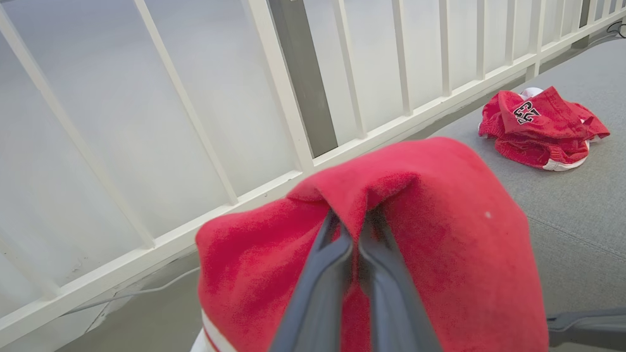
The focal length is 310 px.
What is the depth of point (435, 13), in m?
1.051
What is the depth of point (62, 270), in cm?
78.3
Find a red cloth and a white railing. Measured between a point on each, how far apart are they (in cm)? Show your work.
Red cloth: pixel (542, 127), depth ≈ 45.3 cm
White railing: pixel (162, 247), depth ≈ 66.7 cm
Difference in the image plane ≈ 72.2 cm
Depth difference = 66.7 − 45.3 = 21.4 cm
Distance = √(difference in the image plane² + depth difference²) = √(72.2² + 21.4²) = 75.3 cm
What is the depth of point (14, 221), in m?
0.690
